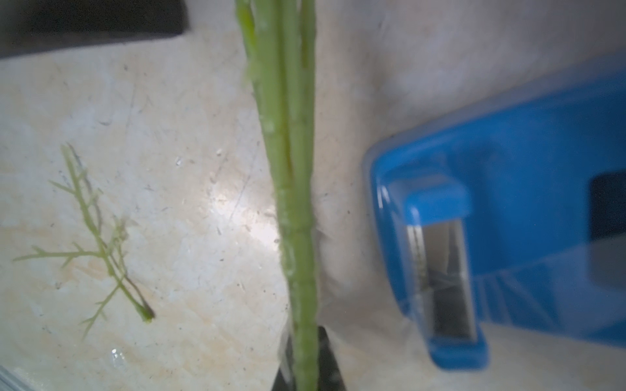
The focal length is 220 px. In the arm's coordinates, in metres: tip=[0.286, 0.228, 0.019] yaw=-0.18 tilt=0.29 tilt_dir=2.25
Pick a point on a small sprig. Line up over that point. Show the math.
Small sprig: pixel (109, 253)
Going straight down, the gripper lands at: (314, 314)
Gap right in the picture ≈ -0.119 m
Gap up in the picture ≈ 0.016 m
Picture right, in the arm's axes = (cos(yaw), sin(yaw)) = (cos(-0.18), sin(-0.18)) = (0.984, -0.179)
Picture up, in the arm's axes = (-sin(yaw), cos(yaw)) = (0.179, 0.984)
Move = gap right × picture right + gap up × picture up = -0.119 × (0.984, -0.179) + 0.016 × (0.179, 0.984) = (-0.114, 0.037) m
Target = tip + move = (0.286, 0.228) + (-0.114, 0.037) = (0.172, 0.265) m
Distance to move = √((-0.114)² + 0.037²) = 0.120 m
Lined up before moving (within 0.02 m)? 0.120 ≥ 0.02, so no
